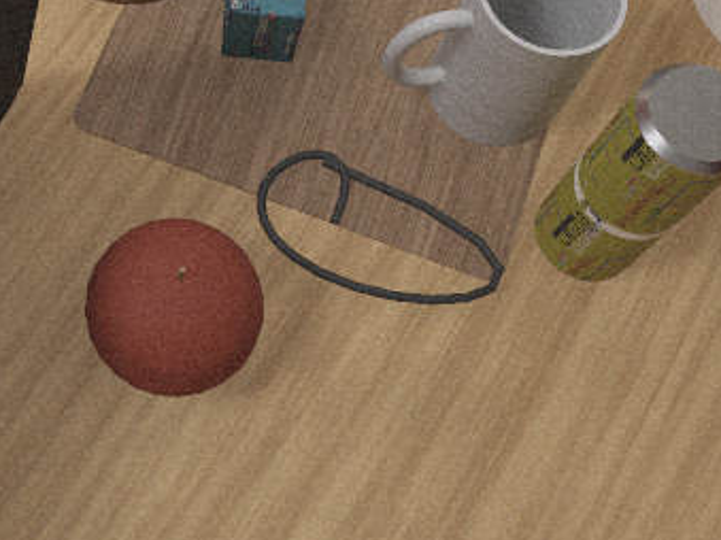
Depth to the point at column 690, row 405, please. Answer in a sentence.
From the lens, the point at column 690, row 405 is about 0.654 m away.
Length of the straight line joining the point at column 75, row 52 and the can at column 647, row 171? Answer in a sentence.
distance from the point at column 75, row 52 to the can at column 647, row 171 is roughly 0.297 m
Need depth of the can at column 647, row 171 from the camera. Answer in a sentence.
The camera is separated from the can at column 647, row 171 by 0.560 m.
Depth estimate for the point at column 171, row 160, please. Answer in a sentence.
The distance from the camera to the point at column 171, row 160 comes out to 0.643 m.
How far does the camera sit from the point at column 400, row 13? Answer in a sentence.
In this image, the depth of the point at column 400, row 13 is roughly 0.704 m.
